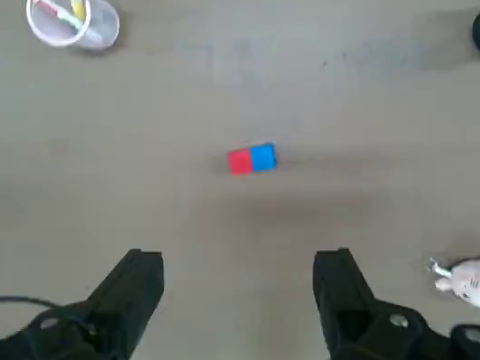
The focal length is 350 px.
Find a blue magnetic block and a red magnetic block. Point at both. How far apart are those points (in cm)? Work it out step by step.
Blue magnetic block: pixel (264, 158), depth ≈ 55.5 cm
Red magnetic block: pixel (239, 158), depth ≈ 55.9 cm
Gap in the image plane ≈ 3.9 cm
Depth gap = 55.9 - 55.5 = 0.4 cm
Total distance = √(gap in the image plane² + depth gap²) = √(3.9² + 0.4²) = 3.9 cm
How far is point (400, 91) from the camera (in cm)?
55.9
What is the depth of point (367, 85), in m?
0.56
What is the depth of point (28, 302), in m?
0.65
